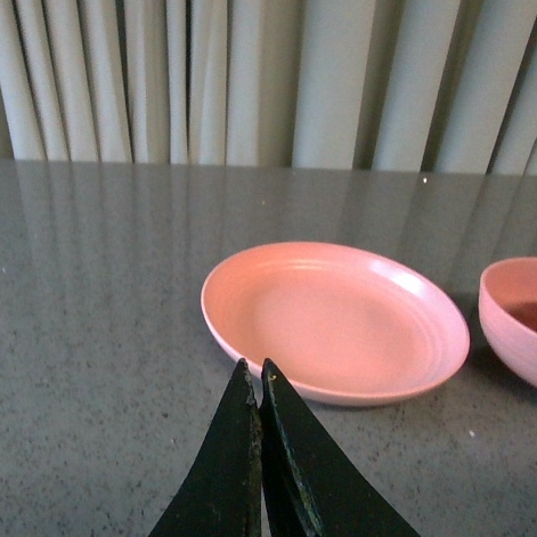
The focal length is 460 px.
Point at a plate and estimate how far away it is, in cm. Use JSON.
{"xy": [360, 332], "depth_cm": 35.1}
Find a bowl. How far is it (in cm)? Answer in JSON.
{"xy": [515, 285], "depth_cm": 35.4}
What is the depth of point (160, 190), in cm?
62.1
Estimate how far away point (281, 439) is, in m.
0.074
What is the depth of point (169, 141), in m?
0.727
